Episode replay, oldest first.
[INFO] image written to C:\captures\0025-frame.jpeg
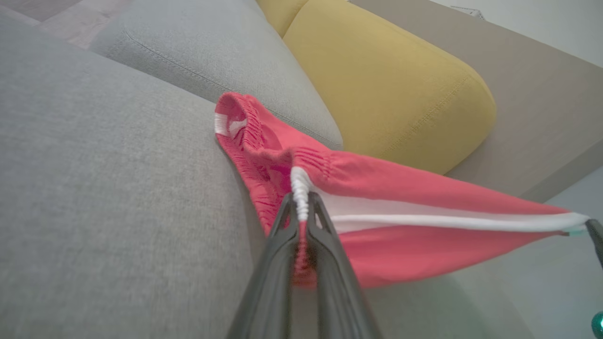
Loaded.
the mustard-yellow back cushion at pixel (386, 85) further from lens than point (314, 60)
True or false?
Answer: false
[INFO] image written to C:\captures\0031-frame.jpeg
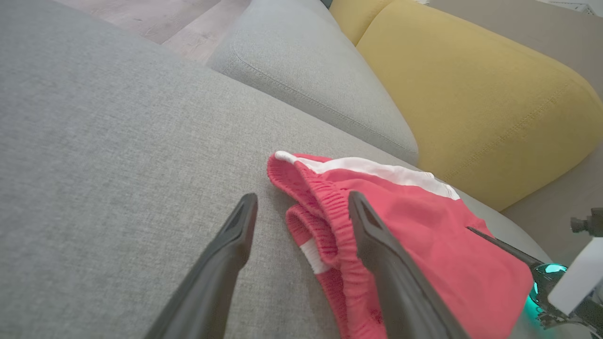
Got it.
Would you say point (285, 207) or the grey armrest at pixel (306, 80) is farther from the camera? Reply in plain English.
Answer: I think the grey armrest at pixel (306, 80).
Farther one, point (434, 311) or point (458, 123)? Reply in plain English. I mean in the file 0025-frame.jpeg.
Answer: I'd go with point (458, 123).
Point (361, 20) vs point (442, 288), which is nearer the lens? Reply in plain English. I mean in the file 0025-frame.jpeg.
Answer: Point (442, 288), by the look of it.
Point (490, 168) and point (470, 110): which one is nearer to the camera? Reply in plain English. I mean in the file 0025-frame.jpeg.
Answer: Should be point (470, 110).
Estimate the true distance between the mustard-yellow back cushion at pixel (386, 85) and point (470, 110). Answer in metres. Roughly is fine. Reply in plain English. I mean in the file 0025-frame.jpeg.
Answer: Best guess: 0.22 m.
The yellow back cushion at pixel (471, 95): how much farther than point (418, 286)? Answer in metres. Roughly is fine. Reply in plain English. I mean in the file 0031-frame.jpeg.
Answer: By about 0.52 m.
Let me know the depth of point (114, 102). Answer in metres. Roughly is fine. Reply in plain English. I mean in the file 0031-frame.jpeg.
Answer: About 0.15 m.
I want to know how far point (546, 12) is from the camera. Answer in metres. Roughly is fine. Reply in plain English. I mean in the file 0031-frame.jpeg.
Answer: Close to 0.76 m.
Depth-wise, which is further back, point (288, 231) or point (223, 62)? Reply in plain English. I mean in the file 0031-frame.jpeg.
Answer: Farther: point (223, 62)
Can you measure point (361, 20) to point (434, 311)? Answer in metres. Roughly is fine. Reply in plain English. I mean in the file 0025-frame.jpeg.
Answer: About 0.96 m apart.
